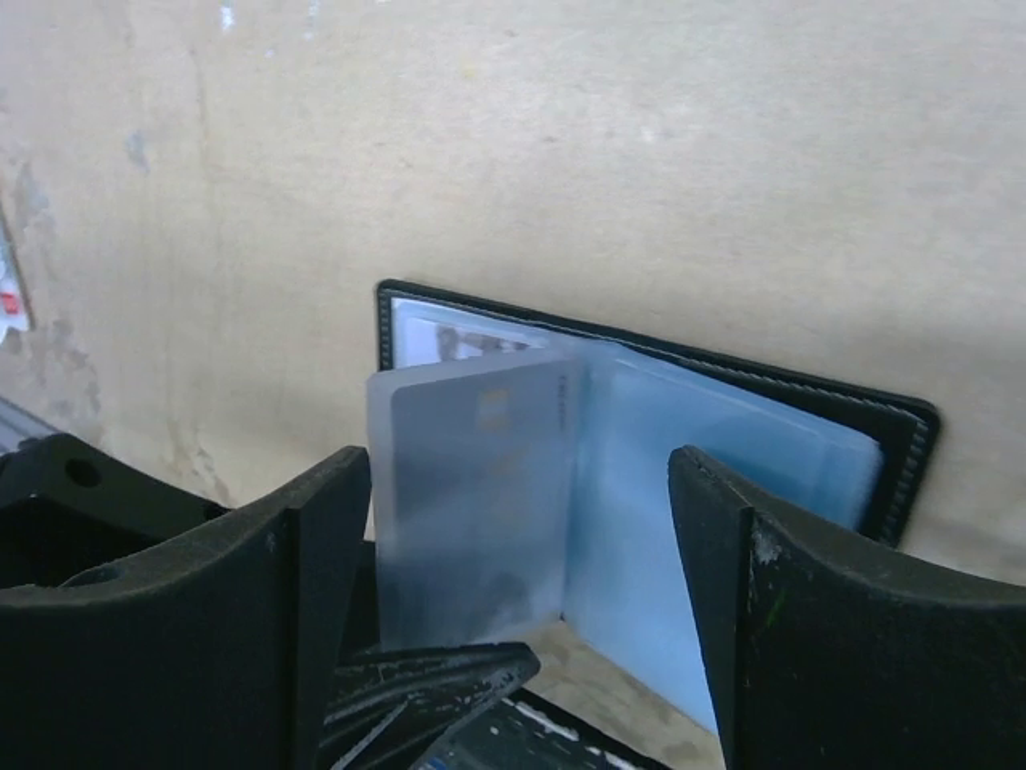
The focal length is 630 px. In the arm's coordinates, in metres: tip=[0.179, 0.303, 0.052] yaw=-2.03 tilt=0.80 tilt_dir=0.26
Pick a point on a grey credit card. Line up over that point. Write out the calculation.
Grey credit card: at (473, 498)
Where the gripper would land: (576, 425)
Error right in the image ≈ -0.014 m
Error up in the image ≈ -0.014 m
Image right, in the arm's axes = (cos(yaw), sin(yaw)) = (cos(-2.03), sin(-2.03)) = (-0.443, -0.896)
Image up, in the arm's axes = (-sin(yaw), cos(yaw)) = (0.896, -0.443)
Move = error right · image right + error up · image up = -0.014 · (-0.443, -0.896) + (-0.014) · (0.896, -0.443) = (-0.006, 0.019) m
Goal = tip + move = (0.179, 0.303) + (-0.006, 0.019) = (0.173, 0.322) m
Length of the move = √((-0.006)² + 0.019²) = 0.01992 m
Lined up before moving (within 0.02 m)? 0.01992 < 0.02, so yes
